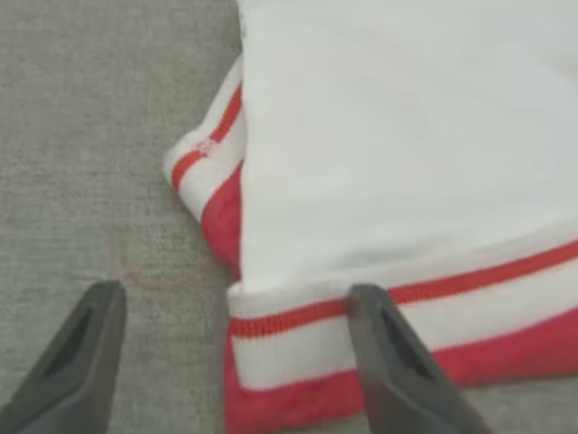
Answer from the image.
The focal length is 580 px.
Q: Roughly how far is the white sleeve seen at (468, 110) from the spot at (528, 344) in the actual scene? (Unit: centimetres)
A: ~5.7 centimetres
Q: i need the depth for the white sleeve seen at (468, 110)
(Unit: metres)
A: ~0.143 metres
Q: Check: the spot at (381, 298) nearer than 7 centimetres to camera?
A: no
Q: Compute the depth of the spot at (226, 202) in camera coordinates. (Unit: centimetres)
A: ~12.7 centimetres
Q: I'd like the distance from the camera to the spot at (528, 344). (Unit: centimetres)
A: ~12.0 centimetres
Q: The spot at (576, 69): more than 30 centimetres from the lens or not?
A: no
